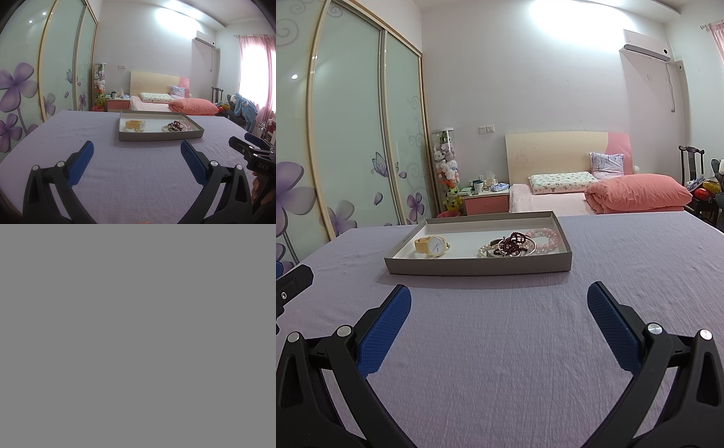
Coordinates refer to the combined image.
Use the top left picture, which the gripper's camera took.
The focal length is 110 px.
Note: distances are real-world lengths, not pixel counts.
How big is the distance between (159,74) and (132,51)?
0.812m

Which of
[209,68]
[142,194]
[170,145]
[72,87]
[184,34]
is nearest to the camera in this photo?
[142,194]

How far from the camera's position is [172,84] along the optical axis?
235.9 cm

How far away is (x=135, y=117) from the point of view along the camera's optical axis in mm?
509

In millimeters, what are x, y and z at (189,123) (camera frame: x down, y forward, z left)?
(54, 460, -247)

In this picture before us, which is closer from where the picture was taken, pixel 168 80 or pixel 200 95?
pixel 168 80

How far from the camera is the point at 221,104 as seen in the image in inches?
78.36

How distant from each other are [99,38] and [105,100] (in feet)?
4.835

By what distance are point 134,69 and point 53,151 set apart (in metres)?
2.264

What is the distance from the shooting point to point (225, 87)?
2.152 metres

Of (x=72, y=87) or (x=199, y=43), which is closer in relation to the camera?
(x=72, y=87)

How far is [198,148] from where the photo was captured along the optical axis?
0.300 m

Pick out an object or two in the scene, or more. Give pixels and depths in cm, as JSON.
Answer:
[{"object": "purple-covered desk", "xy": [134, 172], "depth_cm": 21.2}]

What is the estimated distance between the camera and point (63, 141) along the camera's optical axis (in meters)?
0.278

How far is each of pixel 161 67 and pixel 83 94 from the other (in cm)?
180.3

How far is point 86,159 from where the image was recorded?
84 millimetres

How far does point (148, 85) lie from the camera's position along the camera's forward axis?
90.46 inches

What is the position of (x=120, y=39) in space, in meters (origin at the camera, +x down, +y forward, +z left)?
(-1.634, 1.933, 0.379)
